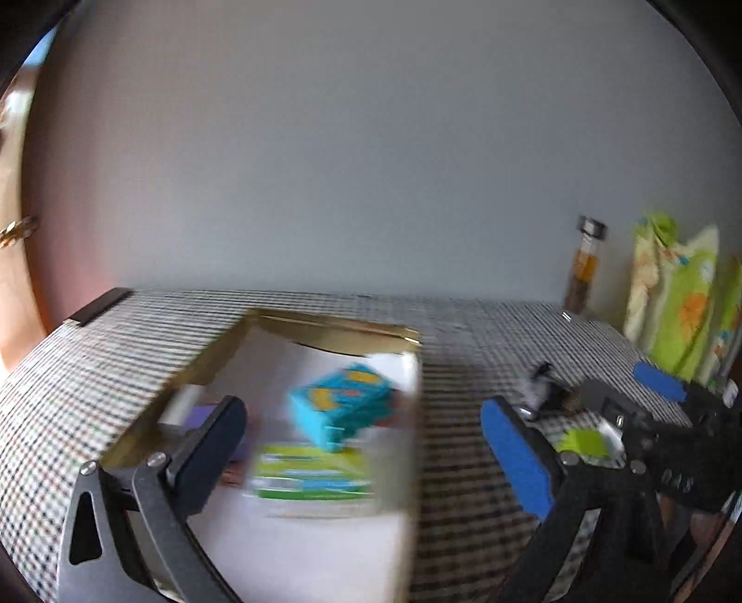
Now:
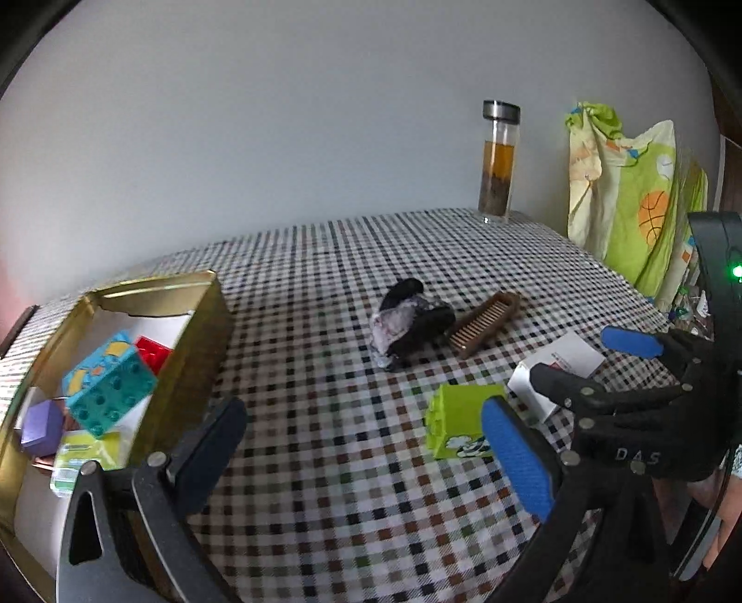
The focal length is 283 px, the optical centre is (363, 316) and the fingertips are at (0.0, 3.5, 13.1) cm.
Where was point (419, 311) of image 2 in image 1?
[553, 385]
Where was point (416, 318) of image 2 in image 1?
[553, 390]
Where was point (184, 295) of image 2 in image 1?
[364, 339]
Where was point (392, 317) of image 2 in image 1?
[539, 387]
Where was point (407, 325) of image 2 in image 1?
[548, 394]
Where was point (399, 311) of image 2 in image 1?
[543, 384]
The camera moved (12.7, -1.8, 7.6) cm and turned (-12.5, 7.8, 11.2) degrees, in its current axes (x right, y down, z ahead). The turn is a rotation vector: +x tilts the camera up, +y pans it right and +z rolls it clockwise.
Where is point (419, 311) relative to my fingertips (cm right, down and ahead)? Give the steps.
In image 1: (553, 385)
Lens distortion: too large to triangulate
Depth ≈ 19.8 cm
Right of the camera = (x − centre x) × depth ÷ focal length = (419 − 363) × 19.8 ÷ 283 = 3.9 cm
Down from the camera = (y − centre y) × depth ÷ focal length = (311 − 316) × 19.8 ÷ 283 = -0.3 cm
Offset = (right, down, depth) − fingertips = (3.9, -0.3, 19.8) − (0.0, 3.5, 13.1) = (3.9, -3.8, 6.7) cm
Would the fingertips close on that exact spot? no
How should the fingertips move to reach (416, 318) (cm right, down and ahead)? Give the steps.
In image 1: (553, 390)
Lens distortion: too large to triangulate
Depth ≈ 19.3 cm
Right of the camera = (x − centre x) × depth ÷ focal length = (416 − 363) × 19.3 ÷ 283 = 3.6 cm
Down from the camera = (y − centre y) × depth ÷ focal length = (318 − 316) × 19.3 ÷ 283 = 0.1 cm
Offset = (right, down, depth) − fingertips = (3.6, 0.1, 19.3) − (0.0, 3.5, 13.1) = (3.6, -3.4, 6.2) cm
Would the fingertips close on that exact spot? no
